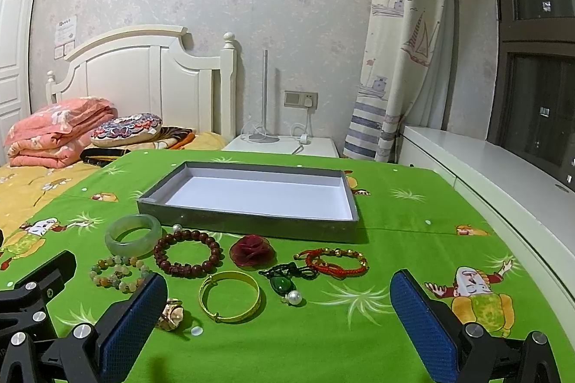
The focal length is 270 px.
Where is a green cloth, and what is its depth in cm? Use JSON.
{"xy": [278, 368], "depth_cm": 17.5}
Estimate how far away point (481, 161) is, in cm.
49.3
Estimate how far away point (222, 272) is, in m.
0.262
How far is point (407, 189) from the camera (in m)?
0.478
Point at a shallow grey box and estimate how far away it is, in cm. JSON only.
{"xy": [252, 222], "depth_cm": 32.0}
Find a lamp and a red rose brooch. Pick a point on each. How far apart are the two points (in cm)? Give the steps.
Lamp: pixel (265, 135), depth: about 138.1 cm
Red rose brooch: pixel (253, 250), depth: about 27.5 cm
Offset across the image: about 39.8 cm
Depth offset = 138.1 - 27.5 = 110.6 cm
Distance = sqrt(offset across the image^2 + depth offset^2) = sqrt(39.8^2 + 110.6^2) = 117.5 cm
